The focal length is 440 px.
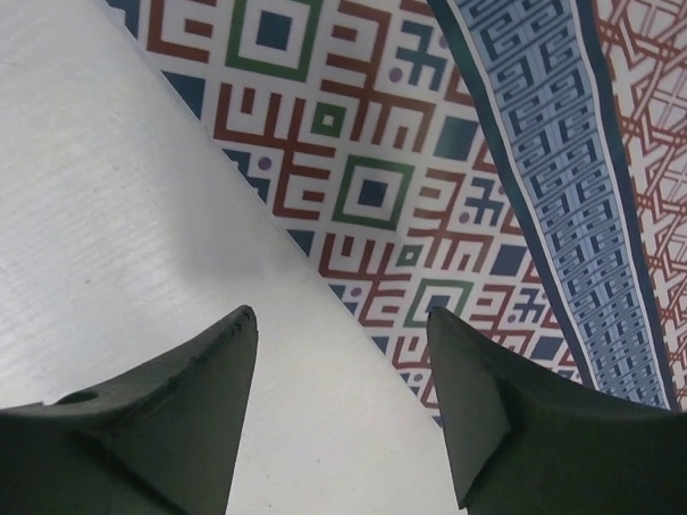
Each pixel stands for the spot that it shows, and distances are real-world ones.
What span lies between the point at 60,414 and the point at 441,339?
0.318 ft

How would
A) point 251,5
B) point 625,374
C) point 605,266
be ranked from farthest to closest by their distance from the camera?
point 625,374 > point 605,266 > point 251,5

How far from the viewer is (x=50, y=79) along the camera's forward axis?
0.126m

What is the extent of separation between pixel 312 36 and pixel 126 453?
0.123 meters

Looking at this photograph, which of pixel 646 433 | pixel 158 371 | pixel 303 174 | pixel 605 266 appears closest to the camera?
pixel 646 433

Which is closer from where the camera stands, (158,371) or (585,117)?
(158,371)

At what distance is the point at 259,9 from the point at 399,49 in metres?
0.045

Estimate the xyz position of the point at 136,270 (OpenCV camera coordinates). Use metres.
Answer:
(-0.072, 0.005, 0.155)

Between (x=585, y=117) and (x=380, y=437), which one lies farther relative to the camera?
(x=380, y=437)

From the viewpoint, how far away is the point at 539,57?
0.154 metres

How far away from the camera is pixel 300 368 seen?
7.44 inches

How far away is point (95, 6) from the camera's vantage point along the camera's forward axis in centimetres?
12.1

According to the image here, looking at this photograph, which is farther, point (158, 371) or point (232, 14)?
point (232, 14)

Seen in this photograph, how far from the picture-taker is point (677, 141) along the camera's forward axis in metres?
0.183

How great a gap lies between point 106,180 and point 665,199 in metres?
0.226

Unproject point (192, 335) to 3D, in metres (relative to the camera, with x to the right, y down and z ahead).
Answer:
(-0.058, 0.030, 0.171)

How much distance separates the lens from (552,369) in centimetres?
22.6

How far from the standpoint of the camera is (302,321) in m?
0.179

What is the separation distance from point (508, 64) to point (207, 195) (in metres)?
0.113

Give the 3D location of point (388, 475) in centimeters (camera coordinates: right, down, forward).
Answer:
(2.4, 11.7, 23.4)

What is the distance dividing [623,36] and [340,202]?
0.119m

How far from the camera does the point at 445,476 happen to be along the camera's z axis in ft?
0.805

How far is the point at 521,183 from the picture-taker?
17.5 cm
